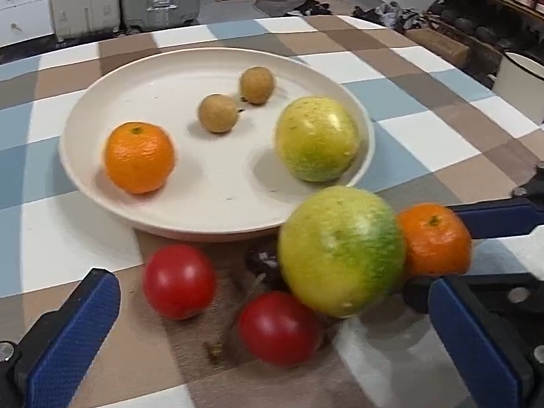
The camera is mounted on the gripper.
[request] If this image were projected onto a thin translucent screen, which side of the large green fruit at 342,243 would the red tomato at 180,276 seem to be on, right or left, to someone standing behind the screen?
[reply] right
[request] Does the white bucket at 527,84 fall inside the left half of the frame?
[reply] no
